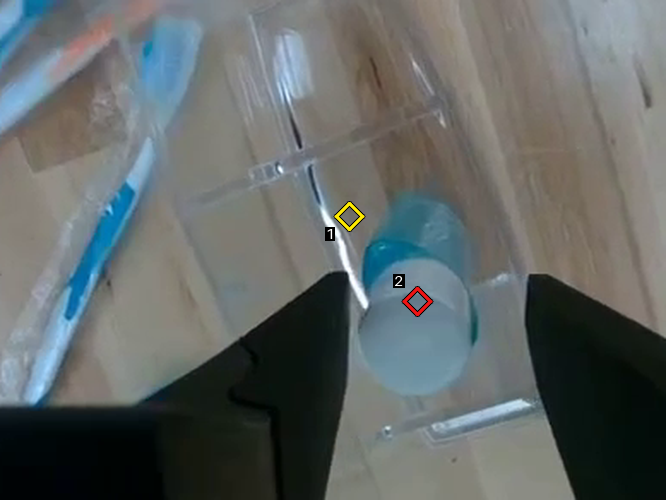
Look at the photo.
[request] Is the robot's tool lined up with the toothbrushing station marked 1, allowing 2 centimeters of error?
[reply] no
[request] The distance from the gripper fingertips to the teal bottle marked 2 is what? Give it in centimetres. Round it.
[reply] around 1 centimeter
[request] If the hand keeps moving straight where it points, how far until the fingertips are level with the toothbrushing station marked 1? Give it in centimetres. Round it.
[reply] around 9 centimeters
